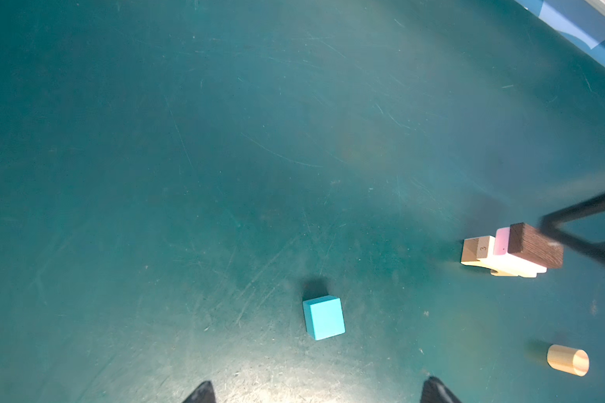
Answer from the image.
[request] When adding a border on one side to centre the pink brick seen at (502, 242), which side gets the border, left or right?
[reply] Right
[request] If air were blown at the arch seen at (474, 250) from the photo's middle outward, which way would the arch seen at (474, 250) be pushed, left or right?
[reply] Right
